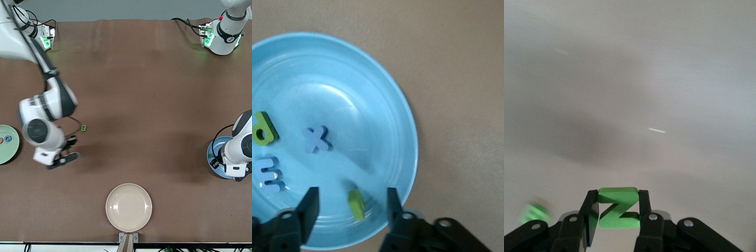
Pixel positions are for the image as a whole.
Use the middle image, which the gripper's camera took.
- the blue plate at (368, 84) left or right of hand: Right.
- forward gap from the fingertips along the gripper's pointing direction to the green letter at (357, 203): 2 cm.
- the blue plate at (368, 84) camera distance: 18 cm.
